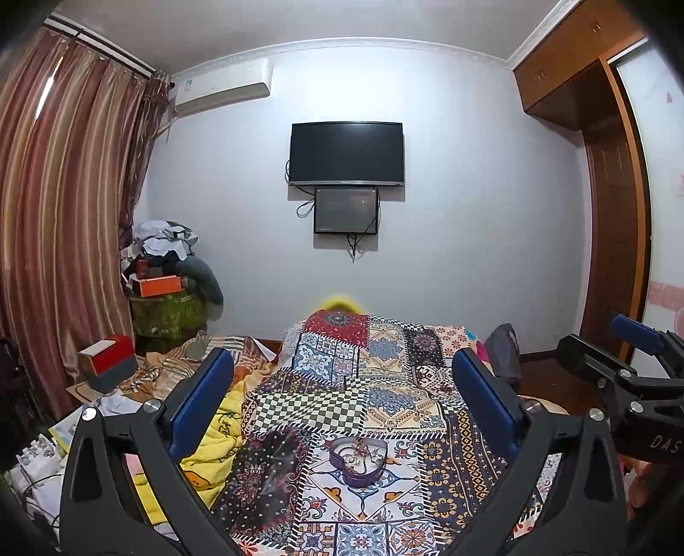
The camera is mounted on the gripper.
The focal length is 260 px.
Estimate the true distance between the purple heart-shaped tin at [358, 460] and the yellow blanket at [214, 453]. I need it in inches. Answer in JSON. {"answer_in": 12.5}
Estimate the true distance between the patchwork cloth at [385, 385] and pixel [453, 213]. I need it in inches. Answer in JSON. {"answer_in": 53.2}
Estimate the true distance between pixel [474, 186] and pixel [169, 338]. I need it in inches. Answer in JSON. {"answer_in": 89.2}
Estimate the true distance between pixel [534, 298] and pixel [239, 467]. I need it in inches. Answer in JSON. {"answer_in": 83.5}
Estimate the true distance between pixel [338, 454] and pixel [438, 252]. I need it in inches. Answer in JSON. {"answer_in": 59.5}
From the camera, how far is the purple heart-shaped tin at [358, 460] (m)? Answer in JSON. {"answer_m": 0.359}
